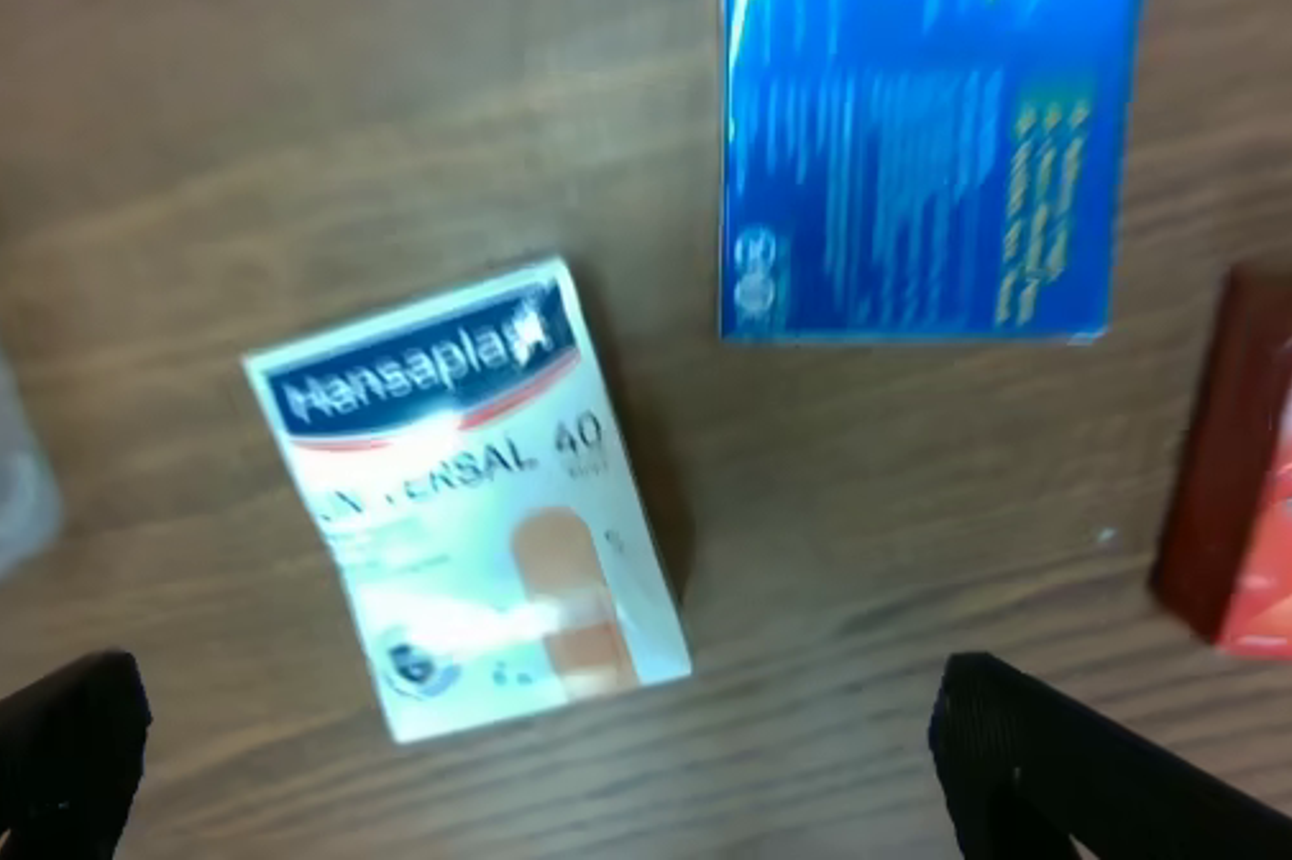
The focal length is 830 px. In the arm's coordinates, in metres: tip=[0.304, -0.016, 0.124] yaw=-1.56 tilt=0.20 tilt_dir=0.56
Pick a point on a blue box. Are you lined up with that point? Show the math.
Blue box: pixel (919, 129)
Where the gripper would land: (576, 438)
Error right in the image ~ 0.071 m
Error up in the image ~ 0.068 m
Image right, in the arm's axes = (cos(yaw), sin(yaw)) = (cos(-1.56), sin(-1.56)) = (0.011, -1.000)
Image up, in the arm's axes = (-sin(yaw), cos(yaw)) = (1.000, 0.011)
Move = error right * image right + error up * image up = 0.071 * (0.011, -1.000) + 0.068 * (1.000, 0.011) = (0.069, -0.070) m
Target = tip + move = (0.304, -0.016) + (0.069, -0.070) = (0.373, -0.086) m
Length of the move = sqrt(0.069**2 + (-0.070)**2) = 0.098 m
Lined up (within 0.02 m)? 0.098 >= 0.02, so no
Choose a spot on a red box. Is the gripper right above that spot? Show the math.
Red box: pixel (1277, 479)
Where the gripper would land: (576, 438)
Error right in the image ~ 0.151 m
Error up in the image ~ -0.005 m
Image right, in the arm's axes = (cos(yaw), sin(yaw)) = (cos(-1.56), sin(-1.56)) = (0.011, -1.000)
Image up, in the arm's axes = (-sin(yaw), cos(yaw)) = (1.000, 0.011)
Move = error right * image right + error up * image up = 0.151 * (0.011, -1.000) + (-0.005) * (1.000, 0.011) = (-0.003, -0.151) m
Target = tip + move = (0.304, -0.016) + (-0.003, -0.151) = (0.301, -0.167) m
Length of the move = sqrt((-0.003)**2 + (-0.151)**2) = 0.151 m
Lined up (within 0.02 m)? 0.151 >= 0.02, so no
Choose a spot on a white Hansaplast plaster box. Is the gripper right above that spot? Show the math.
White Hansaplast plaster box: pixel (472, 487)
Where the gripper would land: (576, 438)
Error right in the image ~ -0.024 m
Error up in the image ~ -0.012 m
Image right, in the arm's axes = (cos(yaw), sin(yaw)) = (cos(-1.56), sin(-1.56)) = (0.011, -1.000)
Image up, in the arm's axes = (-sin(yaw), cos(yaw)) = (1.000, 0.011)
Move = error right * image right + error up * image up = -0.024 * (0.011, -1.000) + (-0.012) * (1.000, 0.011) = (-0.012, 0.024) m
Target = tip + move = (0.304, -0.016) + (-0.012, 0.024) = (0.292, 0.008) m
Length of the move = sqrt((-0.012)**2 + 0.024**2) = 0.027 m
Lined up (within 0.02 m)? 0.027 >= 0.02, so no
